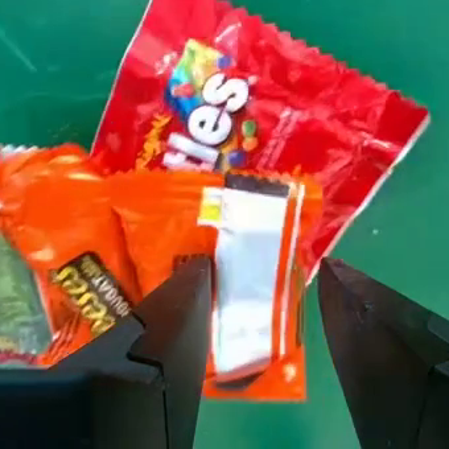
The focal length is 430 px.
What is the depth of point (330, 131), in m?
0.107
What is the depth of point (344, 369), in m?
0.091
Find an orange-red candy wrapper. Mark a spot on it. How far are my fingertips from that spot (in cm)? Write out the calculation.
Where the fingertips would meet: pixel (277, 283), depth ≈ 10.9 cm
Orange-red candy wrapper: pixel (45, 197), depth ≈ 10.8 cm
Ahead = object depth − fingertip depth = 10.8 − 10.9 = -0.1 cm
Right of the fingertips ≈ -5.9 cm
Down from the fingertips ≈ -2.2 cm
Straight-line distance = √(ahead² + right² + down²) = √((-0.1)² + (-5.9)² + (-2.2)²) = 6.3 cm
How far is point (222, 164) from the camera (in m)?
0.108
